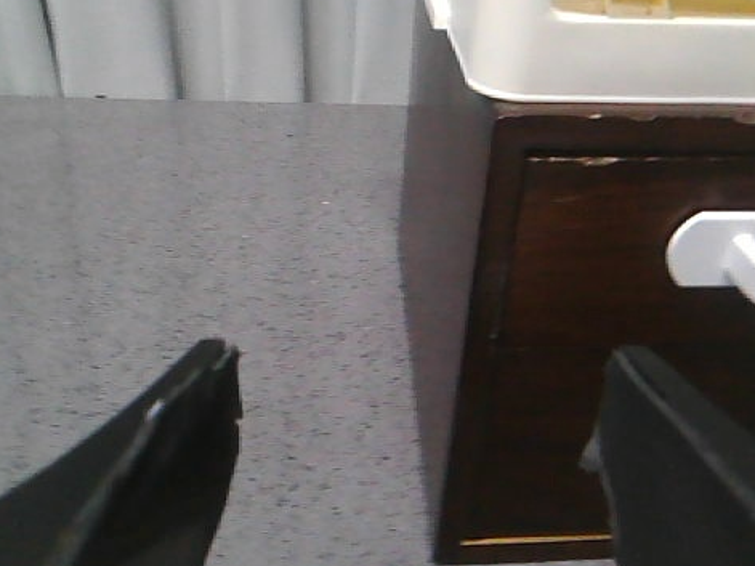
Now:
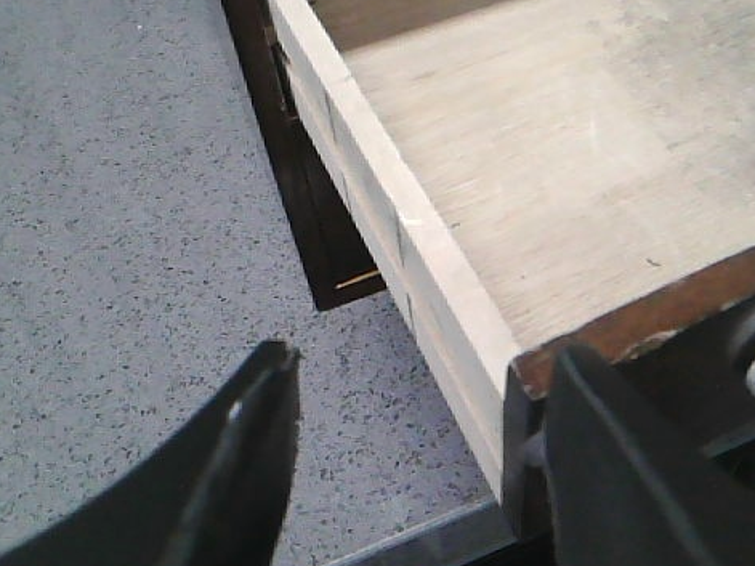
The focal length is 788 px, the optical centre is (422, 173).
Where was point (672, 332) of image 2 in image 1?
moved
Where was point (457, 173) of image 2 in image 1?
hidden
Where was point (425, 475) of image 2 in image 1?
out of view
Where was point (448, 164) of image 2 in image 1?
hidden
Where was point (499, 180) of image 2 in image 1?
hidden
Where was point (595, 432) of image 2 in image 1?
on the gripper
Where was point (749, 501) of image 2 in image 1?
on the gripper
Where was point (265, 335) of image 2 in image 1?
out of view
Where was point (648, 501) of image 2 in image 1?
on the gripper
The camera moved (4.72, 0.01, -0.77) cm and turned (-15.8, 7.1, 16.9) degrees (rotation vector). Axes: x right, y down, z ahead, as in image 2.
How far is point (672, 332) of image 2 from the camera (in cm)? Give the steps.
Match in image 1: it moved, so can't triangulate
Depth ≈ 14.6 cm
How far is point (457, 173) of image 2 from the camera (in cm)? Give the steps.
Match in image 1: hidden, so can't triangulate
Depth ≈ 27.0 cm
